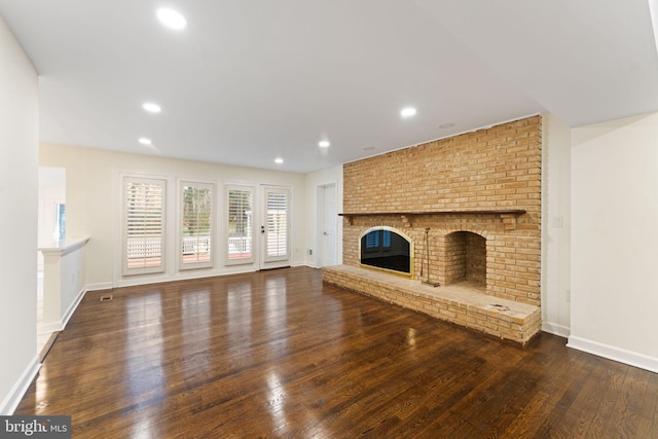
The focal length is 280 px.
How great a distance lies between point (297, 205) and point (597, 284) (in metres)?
5.88

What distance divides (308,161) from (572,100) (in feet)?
14.5

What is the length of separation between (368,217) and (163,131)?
363 centimetres

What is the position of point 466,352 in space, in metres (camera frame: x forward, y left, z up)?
(2.68, -1.31, -1.27)

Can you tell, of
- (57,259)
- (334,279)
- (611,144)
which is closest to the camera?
(611,144)

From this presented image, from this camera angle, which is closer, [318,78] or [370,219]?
[318,78]

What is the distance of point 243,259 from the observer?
649 centimetres

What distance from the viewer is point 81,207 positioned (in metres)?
4.80

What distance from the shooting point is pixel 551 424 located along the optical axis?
68.7 inches

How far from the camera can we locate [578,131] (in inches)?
110

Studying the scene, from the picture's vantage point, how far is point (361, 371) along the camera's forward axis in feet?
7.61

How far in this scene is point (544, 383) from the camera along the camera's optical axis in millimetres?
2166

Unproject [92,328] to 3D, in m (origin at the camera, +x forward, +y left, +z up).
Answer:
(3.22, 2.72, -1.25)

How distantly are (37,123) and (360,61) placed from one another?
9.02ft

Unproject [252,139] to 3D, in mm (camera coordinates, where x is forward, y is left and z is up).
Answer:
(4273, 1169, 1224)

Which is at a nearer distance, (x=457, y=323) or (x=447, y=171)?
(x=457, y=323)

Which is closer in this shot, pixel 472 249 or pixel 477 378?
pixel 477 378

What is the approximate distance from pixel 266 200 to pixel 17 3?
5334mm

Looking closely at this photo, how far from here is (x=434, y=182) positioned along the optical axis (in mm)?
4250

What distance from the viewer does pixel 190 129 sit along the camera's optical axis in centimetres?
380

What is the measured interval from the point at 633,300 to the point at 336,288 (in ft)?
12.1

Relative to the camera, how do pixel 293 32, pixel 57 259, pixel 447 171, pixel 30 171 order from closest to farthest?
pixel 293 32 → pixel 30 171 → pixel 57 259 → pixel 447 171

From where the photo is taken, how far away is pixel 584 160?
9.06 feet
